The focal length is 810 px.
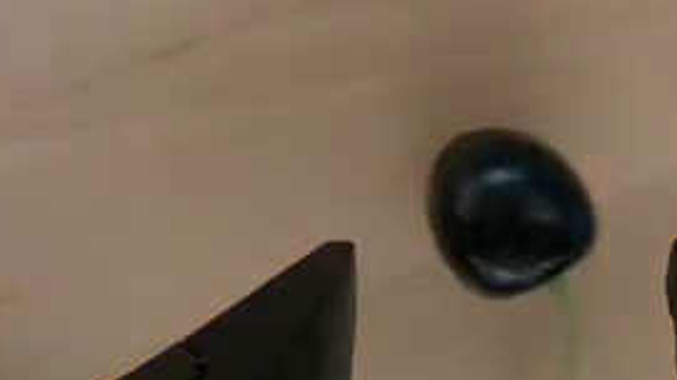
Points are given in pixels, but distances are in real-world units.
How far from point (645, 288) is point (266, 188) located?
62mm

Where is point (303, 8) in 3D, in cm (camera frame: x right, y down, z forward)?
(-0.5, -2.7, 12.0)

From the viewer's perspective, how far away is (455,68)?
12.4 cm

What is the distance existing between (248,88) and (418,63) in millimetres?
26

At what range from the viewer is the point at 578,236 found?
11.5cm

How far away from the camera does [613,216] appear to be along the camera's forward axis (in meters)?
0.14

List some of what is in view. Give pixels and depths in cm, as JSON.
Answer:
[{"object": "dark berry", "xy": [513, 206], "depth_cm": 11.3}]

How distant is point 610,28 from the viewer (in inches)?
4.84

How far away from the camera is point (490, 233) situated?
11.4 centimetres

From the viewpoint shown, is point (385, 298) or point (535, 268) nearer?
point (535, 268)

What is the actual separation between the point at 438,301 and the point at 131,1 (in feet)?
0.23

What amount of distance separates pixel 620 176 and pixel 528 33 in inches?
1.17

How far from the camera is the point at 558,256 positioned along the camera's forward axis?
0.12 meters

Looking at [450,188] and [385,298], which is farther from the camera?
[385,298]

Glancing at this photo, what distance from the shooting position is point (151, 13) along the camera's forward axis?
12.0 cm

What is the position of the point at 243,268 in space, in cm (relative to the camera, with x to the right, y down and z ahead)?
(-1.5, 1.3, 13.5)

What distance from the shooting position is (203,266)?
0.13 metres
